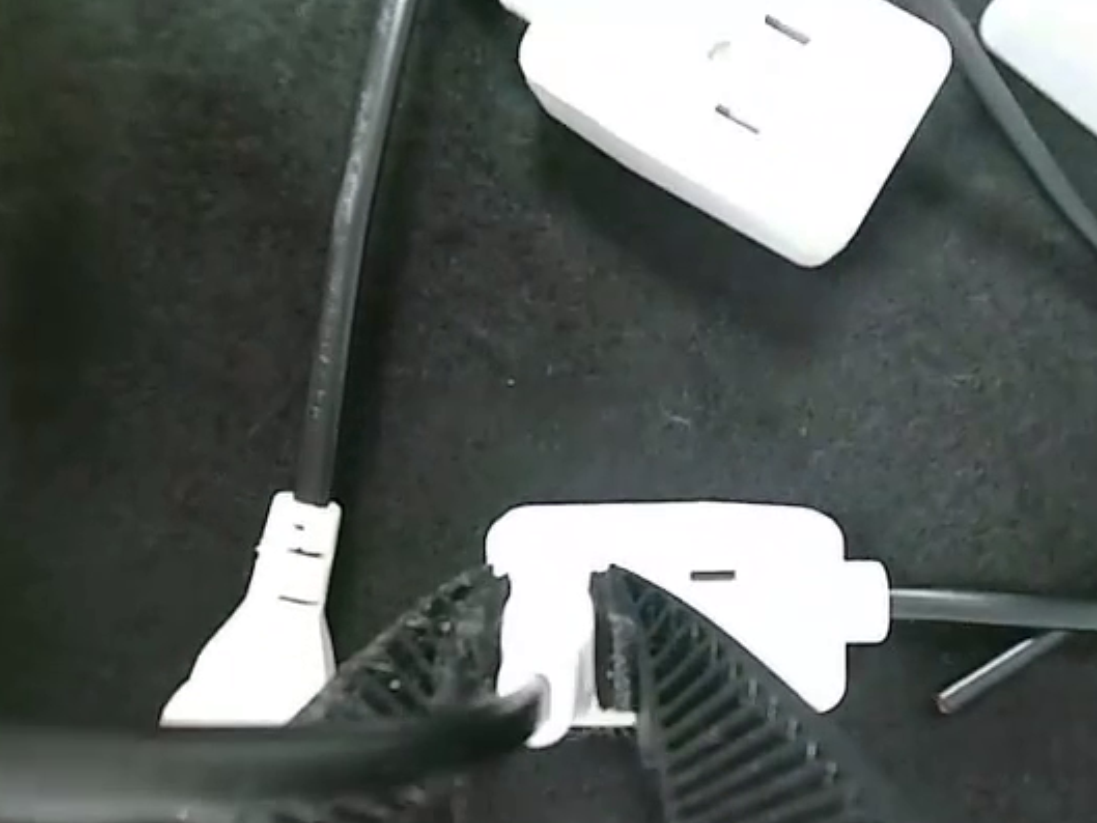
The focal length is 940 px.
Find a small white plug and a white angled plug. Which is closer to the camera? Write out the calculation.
Small white plug: at (266, 664), depth ≈ 13.7 cm
White angled plug: at (772, 106), depth ≈ 11.5 cm
Compare the depths: 11.5 < 13.7
Closer to the camera: white angled plug
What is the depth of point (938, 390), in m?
0.140
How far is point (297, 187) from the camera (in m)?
0.137
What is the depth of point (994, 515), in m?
0.143
